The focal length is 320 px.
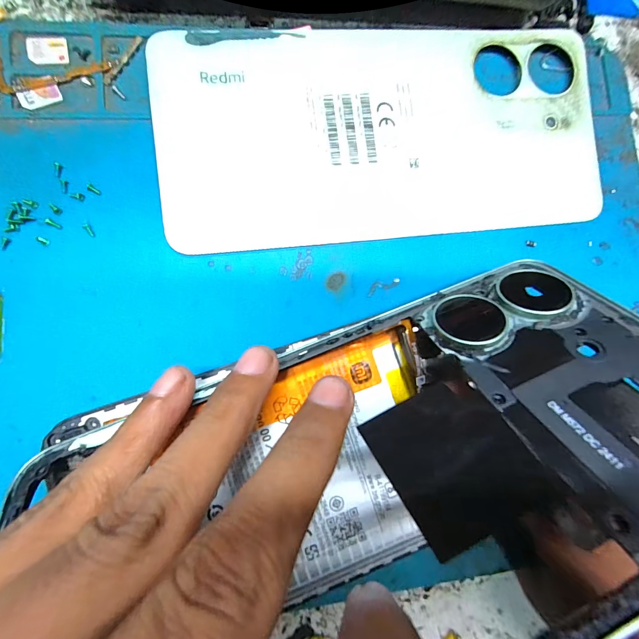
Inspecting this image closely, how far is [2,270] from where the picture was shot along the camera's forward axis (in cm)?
10.0

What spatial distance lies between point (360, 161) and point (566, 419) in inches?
3.87

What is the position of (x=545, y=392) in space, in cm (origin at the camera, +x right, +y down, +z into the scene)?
(5.3, 1.7, 7.5)

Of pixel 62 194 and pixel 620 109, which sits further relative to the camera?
pixel 620 109

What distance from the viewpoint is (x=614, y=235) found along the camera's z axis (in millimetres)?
129

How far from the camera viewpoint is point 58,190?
10.3 cm

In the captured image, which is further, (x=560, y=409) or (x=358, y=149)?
(x=358, y=149)

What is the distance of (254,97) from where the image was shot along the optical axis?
0.111 meters

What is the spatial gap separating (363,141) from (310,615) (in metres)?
0.161

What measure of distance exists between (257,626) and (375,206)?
113 mm

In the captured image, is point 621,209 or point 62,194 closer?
point 62,194

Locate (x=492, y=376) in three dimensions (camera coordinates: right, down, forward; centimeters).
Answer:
(4.4, 1.4, 8.1)

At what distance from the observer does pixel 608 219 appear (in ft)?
0.424

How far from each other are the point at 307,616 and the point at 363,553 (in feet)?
0.101

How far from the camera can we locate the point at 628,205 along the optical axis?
5.12 inches

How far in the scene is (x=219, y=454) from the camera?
67 mm

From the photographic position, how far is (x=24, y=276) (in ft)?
0.333

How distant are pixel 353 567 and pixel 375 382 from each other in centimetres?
5.7

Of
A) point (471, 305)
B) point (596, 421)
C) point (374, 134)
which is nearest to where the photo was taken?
point (596, 421)

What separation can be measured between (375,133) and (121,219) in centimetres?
9.2

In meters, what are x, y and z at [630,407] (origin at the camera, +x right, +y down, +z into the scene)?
(0.068, 0.019, 0.070)

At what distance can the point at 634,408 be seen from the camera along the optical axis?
70mm

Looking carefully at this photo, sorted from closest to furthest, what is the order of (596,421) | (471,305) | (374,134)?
(596,421) → (471,305) → (374,134)
